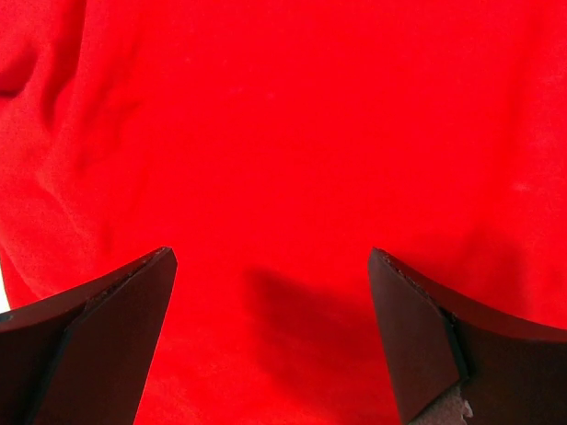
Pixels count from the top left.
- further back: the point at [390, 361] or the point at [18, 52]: the point at [18, 52]
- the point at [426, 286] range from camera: 10.1 centimeters
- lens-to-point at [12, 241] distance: 23.4 centimeters
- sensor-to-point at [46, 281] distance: 23.0 centimeters
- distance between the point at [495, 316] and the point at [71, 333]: 9.4 centimeters
